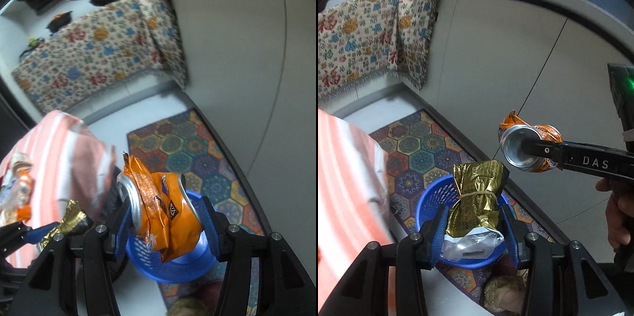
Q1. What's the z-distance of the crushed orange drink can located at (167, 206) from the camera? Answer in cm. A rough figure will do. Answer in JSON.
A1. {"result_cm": 11}

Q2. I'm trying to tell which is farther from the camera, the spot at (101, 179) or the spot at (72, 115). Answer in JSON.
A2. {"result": "spot at (72, 115)"}

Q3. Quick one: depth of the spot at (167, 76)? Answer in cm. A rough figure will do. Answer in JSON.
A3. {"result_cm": 102}

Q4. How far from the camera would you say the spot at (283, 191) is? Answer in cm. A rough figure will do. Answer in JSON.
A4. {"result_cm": 30}

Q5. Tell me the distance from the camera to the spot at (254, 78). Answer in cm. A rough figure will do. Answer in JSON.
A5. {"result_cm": 27}

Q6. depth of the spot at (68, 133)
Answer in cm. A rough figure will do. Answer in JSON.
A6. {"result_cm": 32}

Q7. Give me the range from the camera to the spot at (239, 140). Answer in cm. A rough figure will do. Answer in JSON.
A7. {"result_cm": 48}

